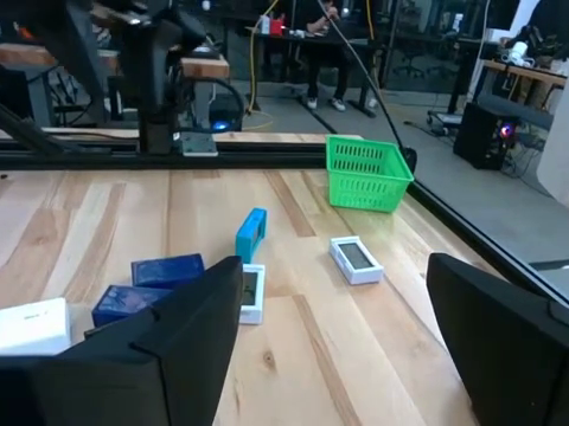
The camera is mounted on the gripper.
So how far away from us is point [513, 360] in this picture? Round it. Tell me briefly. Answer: It's 7 cm away.
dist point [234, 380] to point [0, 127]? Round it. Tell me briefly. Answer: Straight line: 46 cm.
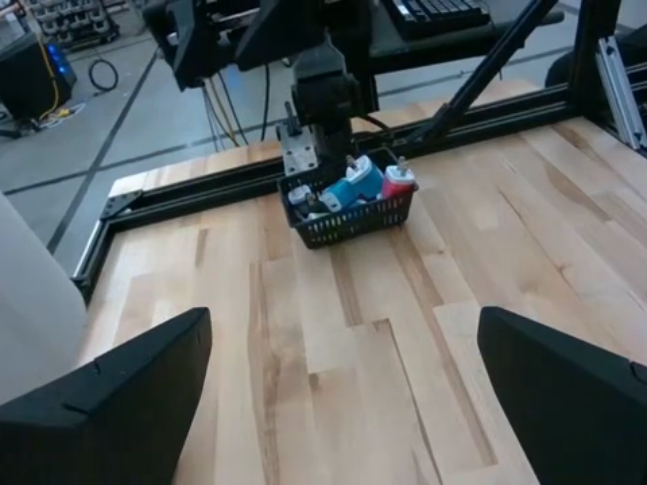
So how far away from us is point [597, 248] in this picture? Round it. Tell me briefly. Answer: It's 45 cm away.
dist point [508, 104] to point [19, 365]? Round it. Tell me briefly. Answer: Straight line: 68 cm.
